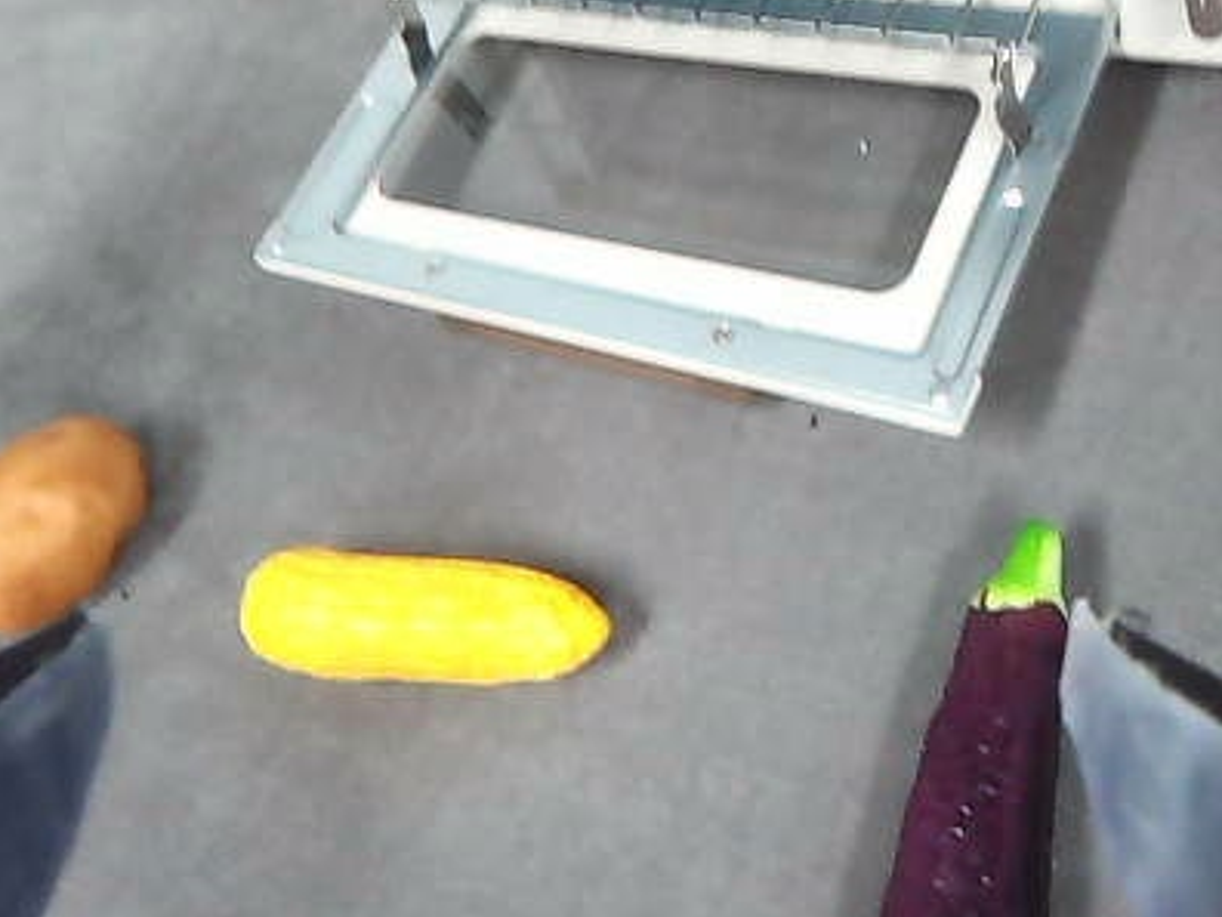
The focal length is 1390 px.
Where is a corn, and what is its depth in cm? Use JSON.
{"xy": [353, 615], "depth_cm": 46.1}
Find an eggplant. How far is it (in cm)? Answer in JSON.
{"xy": [964, 915], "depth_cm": 36.2}
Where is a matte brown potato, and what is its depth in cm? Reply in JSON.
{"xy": [23, 538], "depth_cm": 51.4}
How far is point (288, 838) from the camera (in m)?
0.477
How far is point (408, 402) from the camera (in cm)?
54.9
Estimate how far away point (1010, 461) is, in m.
0.453
